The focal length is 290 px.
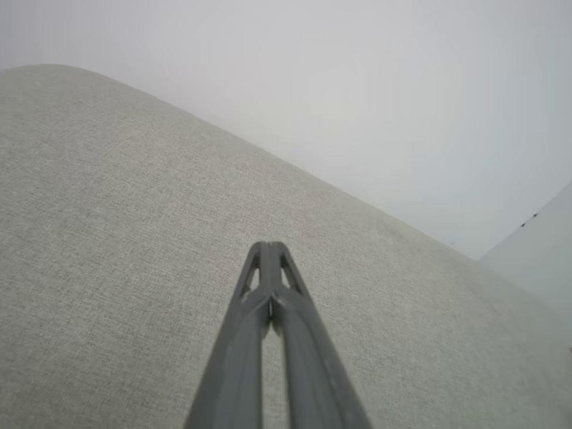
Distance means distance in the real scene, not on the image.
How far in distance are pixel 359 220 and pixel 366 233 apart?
0.098 ft

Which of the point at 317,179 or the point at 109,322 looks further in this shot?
the point at 317,179

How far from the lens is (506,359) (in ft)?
1.113

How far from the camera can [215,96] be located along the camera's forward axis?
58.5 centimetres

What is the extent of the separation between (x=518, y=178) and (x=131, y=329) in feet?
2.794

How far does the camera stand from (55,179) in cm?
22.4

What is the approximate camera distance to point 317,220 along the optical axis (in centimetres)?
36.1

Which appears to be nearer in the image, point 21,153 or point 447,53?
point 21,153

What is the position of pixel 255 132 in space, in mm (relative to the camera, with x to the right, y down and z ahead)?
(-65, -179, 629)

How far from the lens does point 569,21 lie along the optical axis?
1.686 ft

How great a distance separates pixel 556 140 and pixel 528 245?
31.2cm

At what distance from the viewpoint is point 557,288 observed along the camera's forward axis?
2.942ft

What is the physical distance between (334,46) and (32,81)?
1.566 ft

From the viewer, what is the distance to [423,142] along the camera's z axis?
65.4 cm

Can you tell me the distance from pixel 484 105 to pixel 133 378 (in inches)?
29.20

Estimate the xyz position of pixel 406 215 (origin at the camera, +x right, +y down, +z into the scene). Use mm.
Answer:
(305, 1, 760)

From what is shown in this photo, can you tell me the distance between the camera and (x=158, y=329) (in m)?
0.183

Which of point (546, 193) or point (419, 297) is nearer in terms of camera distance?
point (419, 297)

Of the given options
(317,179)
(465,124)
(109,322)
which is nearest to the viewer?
(109,322)

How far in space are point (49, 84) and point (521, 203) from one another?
98.0cm

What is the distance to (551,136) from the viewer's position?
25.60 inches

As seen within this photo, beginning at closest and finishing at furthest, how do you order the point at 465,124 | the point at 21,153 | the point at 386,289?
the point at 21,153 < the point at 386,289 < the point at 465,124

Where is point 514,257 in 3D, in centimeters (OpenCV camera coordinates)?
(65.1, 12.1, 85.6)
